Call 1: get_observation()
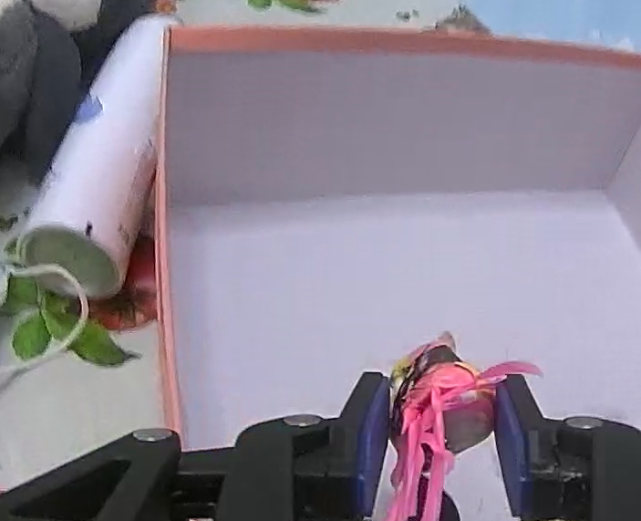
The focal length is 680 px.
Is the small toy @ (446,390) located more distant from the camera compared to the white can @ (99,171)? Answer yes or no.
no

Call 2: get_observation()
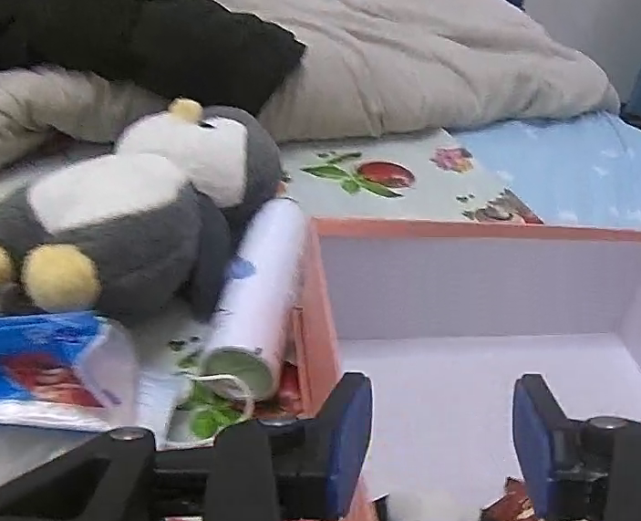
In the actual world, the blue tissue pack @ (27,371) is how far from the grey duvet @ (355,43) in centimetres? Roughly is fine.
60

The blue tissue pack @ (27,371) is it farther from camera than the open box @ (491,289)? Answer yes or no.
no

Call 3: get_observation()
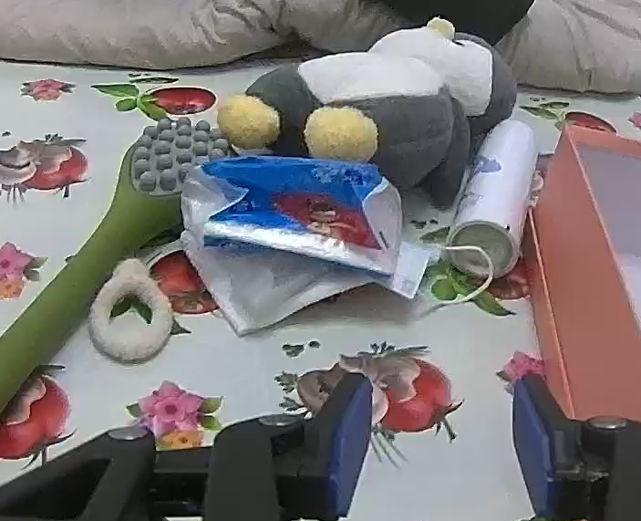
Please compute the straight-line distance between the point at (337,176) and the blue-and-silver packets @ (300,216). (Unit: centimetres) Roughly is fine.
4

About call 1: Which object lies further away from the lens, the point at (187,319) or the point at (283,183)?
point at (283,183)

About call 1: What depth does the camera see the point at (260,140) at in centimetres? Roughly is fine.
37

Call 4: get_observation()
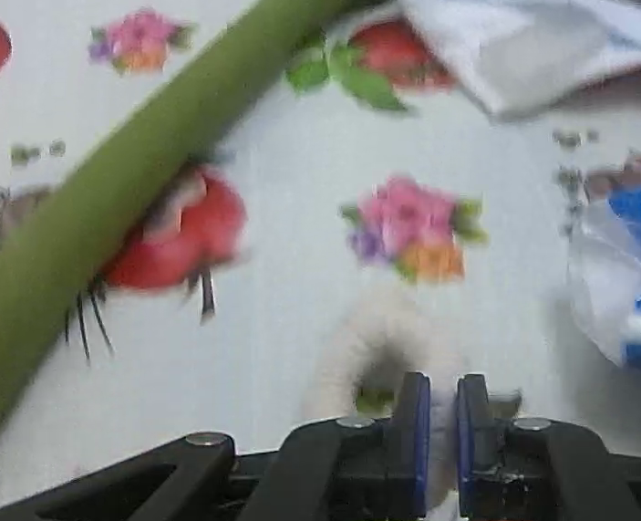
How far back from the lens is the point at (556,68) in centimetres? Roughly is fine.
31

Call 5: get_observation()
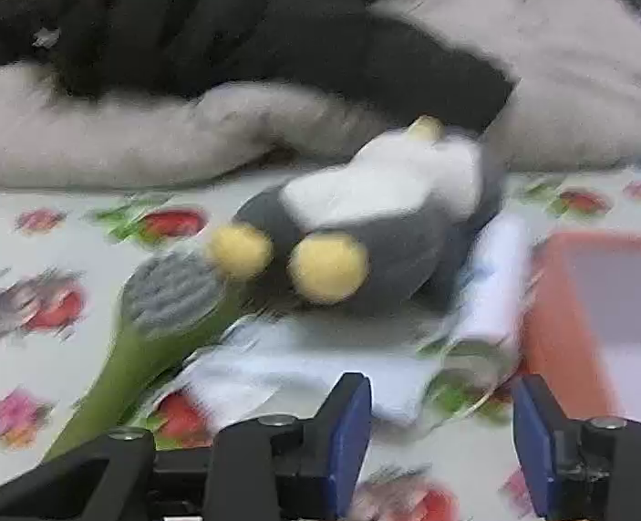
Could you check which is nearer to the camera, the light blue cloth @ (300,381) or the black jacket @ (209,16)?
light blue cloth

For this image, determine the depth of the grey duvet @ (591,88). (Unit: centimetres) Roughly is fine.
96

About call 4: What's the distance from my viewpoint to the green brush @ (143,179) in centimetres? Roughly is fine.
25

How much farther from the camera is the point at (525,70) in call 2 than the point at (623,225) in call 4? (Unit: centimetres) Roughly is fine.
75

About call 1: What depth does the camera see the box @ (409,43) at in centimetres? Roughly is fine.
34

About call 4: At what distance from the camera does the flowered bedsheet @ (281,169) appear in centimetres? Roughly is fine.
29

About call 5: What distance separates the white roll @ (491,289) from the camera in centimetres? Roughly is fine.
58

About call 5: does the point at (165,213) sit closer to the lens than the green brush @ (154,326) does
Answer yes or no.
no

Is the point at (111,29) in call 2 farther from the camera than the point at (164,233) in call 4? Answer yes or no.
yes

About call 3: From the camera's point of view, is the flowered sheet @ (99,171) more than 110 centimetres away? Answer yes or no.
no

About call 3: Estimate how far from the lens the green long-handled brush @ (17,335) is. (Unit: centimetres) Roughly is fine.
40

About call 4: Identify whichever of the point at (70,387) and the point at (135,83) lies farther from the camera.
point at (135,83)

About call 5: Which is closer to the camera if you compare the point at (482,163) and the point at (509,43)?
point at (482,163)

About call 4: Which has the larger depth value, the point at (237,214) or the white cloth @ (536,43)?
white cloth @ (536,43)

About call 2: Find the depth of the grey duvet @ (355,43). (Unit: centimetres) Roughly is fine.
84

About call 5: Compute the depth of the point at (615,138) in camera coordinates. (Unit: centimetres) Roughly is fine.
88

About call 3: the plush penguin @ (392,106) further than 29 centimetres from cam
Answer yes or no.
yes

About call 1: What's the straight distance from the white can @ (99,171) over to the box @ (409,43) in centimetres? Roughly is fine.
17

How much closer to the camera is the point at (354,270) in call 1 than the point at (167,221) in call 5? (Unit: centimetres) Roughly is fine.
33

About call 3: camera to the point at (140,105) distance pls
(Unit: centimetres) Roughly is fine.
66

